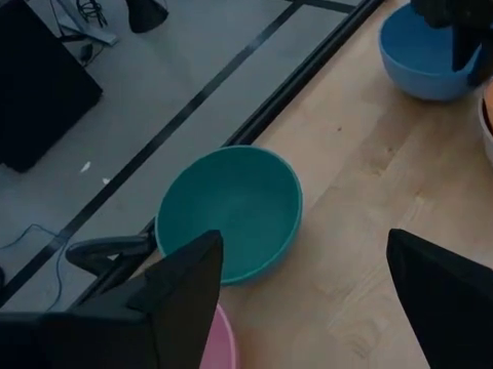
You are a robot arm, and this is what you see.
Tell me how the hand must move, in its own frame, to be at the pink bowl at <220, 354>. I need it in meters.
0.064m left, 0.190m down and 0.134m forward
Should the end effector go left or right so it's aligned with the teal bowl at <233, 195>?
Left
remaining gripper advance to the teal bowl at <233, 195> (meters)?
0.284m
